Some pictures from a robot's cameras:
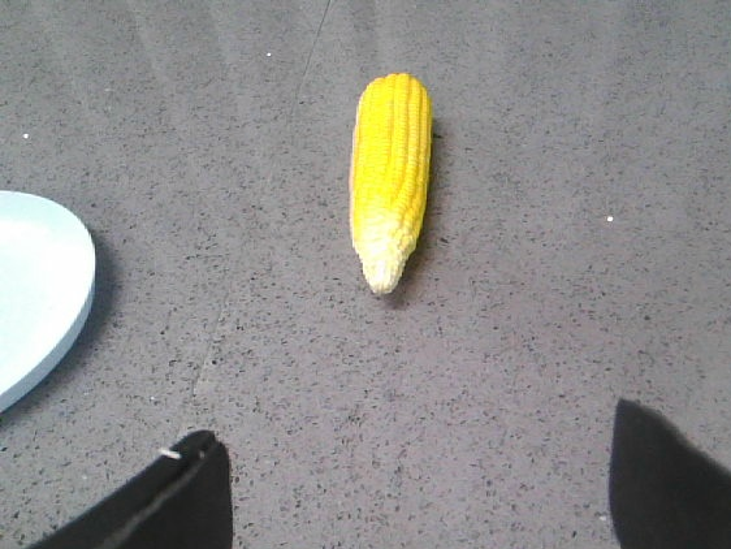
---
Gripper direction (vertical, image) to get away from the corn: down.
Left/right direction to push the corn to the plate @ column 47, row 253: left.
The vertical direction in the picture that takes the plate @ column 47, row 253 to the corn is up.
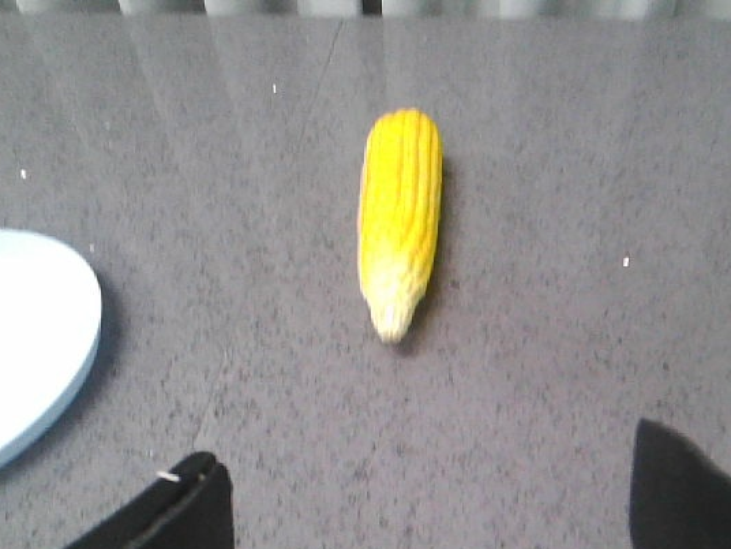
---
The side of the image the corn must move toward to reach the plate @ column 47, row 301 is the left.
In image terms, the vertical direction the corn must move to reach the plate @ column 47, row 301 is down.
